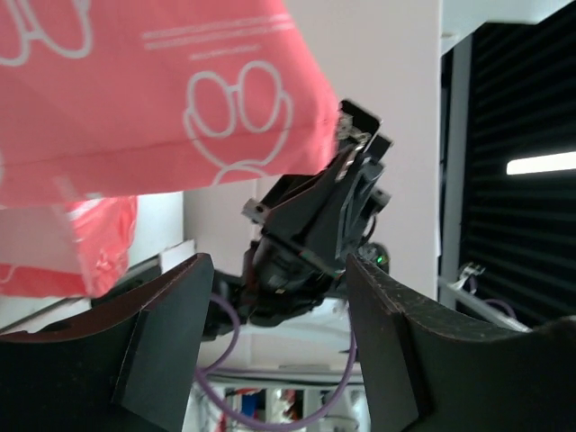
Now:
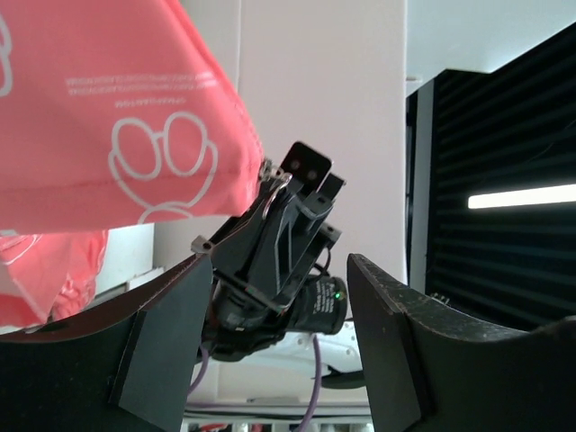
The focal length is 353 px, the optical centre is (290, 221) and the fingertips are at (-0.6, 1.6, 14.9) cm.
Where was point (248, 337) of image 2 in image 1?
[287, 302]
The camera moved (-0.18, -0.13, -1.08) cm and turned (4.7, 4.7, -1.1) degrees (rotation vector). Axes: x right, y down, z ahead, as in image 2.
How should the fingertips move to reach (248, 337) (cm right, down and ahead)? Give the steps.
In image 1: (287, 302)
Lens distortion: small
Corrected for the turn = (287, 302) rotated by (-4.7, -4.7, 1.1) degrees = (256, 333)
Disparity in x = 256 - 248 = 8 px, too small to triangulate
Depth by eye ≈ 34.7 cm
Right of the camera = (x - centre x) * depth / focal length = (248 - 290) * 34.7 / 353 = -4.1 cm
Down from the camera = (y - centre y) * depth / focal length = (337 - 221) * 34.7 / 353 = 11.4 cm
From the fingertips = (right, down, depth) - fingertips = (-4.1, 11.4, 34.7) - (-0.6, 1.6, 14.9) = (-3.5, 9.8, 19.8) cm
Would the fingertips close on that exact spot? no
